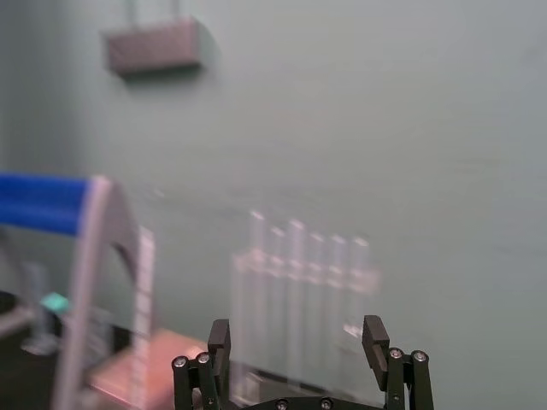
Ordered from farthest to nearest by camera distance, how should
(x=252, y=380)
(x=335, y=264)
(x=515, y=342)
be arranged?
(x=515, y=342) → (x=252, y=380) → (x=335, y=264)

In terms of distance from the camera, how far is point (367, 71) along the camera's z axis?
609mm

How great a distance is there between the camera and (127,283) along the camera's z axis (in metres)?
0.924

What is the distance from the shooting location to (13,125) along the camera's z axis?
40.79 inches

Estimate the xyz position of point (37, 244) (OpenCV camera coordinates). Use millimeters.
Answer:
(-754, 108, 1049)

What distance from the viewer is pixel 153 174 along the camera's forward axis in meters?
0.847

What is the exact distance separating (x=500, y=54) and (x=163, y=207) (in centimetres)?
75.5

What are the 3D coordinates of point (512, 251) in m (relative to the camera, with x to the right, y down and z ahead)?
(0.392, 0.069, 0.555)

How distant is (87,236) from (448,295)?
584 mm

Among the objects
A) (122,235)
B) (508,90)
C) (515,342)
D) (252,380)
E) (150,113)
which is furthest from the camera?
(150,113)

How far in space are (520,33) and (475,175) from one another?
0.223 m

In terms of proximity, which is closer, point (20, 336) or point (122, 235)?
point (122, 235)

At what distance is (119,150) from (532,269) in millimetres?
932

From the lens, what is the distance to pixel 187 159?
0.797 meters

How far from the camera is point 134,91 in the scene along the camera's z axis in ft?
2.716

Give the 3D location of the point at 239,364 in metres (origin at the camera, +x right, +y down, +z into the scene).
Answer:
(-0.046, 0.190, 0.414)

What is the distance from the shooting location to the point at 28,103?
0.990 metres

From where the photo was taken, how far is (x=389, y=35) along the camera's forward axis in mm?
585

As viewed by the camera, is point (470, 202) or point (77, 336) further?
point (470, 202)

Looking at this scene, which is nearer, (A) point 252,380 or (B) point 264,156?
(A) point 252,380

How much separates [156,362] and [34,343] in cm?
26.0

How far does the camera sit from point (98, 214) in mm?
380

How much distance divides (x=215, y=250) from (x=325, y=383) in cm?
37.7
